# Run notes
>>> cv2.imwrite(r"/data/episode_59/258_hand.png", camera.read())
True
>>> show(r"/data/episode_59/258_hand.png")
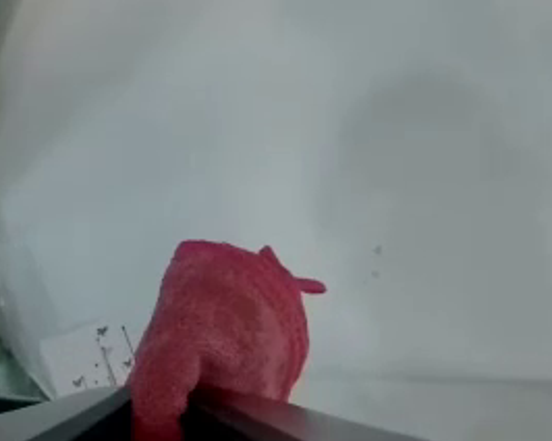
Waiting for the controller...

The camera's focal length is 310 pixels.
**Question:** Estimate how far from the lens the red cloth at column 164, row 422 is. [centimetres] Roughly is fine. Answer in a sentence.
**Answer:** Along the camera's viewing axis, the red cloth at column 164, row 422 is 8 cm out.

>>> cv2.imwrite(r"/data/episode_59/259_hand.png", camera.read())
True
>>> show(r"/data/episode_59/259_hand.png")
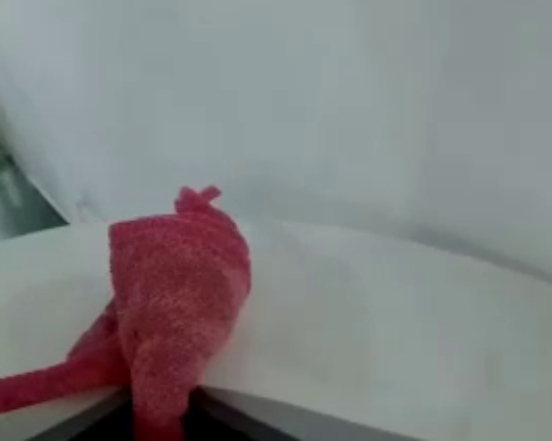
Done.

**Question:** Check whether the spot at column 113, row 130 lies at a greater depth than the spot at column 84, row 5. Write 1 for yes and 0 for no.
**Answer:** 1

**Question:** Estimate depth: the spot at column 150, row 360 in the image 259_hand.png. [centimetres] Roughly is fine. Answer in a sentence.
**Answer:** Seen from the camera, the spot at column 150, row 360 in the image 259_hand.png lies at a depth of 9 cm.

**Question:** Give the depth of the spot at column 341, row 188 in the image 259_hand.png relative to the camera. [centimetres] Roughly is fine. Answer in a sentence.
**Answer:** The distance between the camera and the spot at column 341, row 188 in the image 259_hand.png comes out to 26 cm.

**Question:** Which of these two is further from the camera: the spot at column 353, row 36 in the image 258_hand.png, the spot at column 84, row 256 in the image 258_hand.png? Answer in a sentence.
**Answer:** As for the spot at column 353, row 36 in the image 258_hand.png and the spot at column 84, row 256 in the image 258_hand.png, the farther away is the spot at column 84, row 256 in the image 258_hand.png.

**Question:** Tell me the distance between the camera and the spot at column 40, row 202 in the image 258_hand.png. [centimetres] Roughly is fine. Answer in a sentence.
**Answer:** Looking through the camera, the spot at column 40, row 202 in the image 258_hand.png is about 92 cm away.

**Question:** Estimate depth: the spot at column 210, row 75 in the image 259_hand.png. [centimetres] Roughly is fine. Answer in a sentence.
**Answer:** Seen from the camera, the spot at column 210, row 75 in the image 259_hand.png lies at a depth of 28 cm.

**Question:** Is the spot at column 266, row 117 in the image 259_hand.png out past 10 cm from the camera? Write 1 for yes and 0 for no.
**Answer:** 1

